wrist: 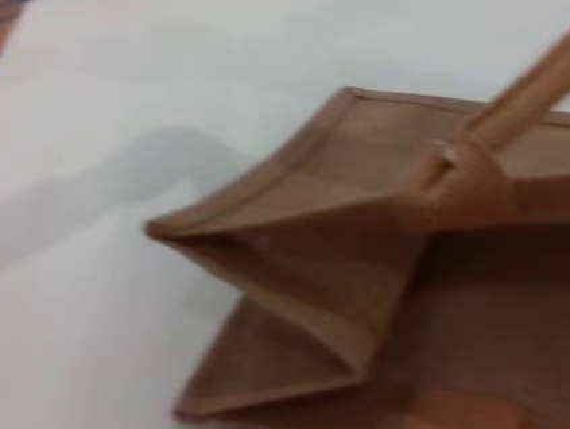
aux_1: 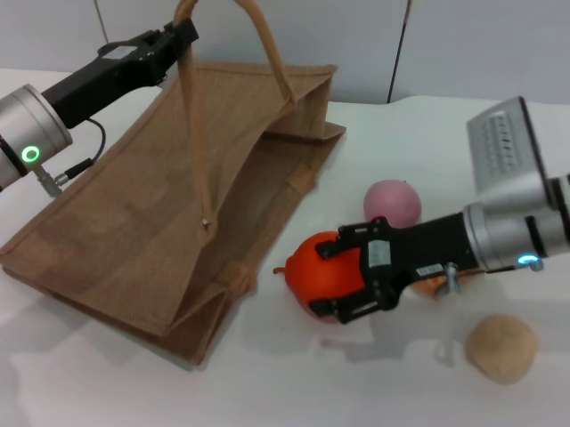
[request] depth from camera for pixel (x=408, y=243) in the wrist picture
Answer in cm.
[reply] 35.8 cm.
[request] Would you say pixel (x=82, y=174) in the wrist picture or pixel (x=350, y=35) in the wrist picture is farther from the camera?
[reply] Pixel (x=350, y=35) in the wrist picture.
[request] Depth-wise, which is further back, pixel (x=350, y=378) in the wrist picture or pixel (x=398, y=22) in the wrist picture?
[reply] Pixel (x=398, y=22) in the wrist picture.
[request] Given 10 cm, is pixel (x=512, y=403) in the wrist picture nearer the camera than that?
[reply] No.
